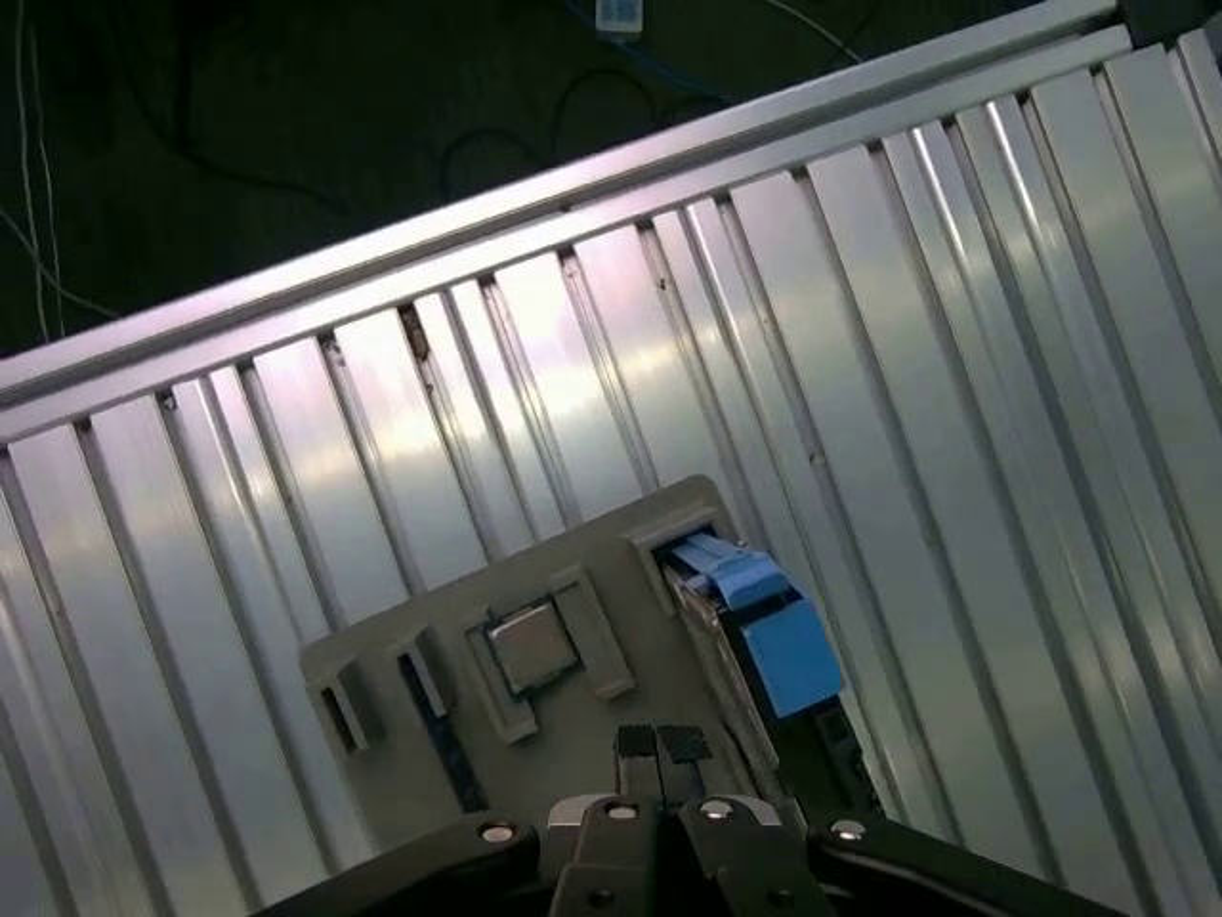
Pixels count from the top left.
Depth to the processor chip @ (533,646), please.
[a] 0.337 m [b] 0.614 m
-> a
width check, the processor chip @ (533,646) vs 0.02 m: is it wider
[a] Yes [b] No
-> a
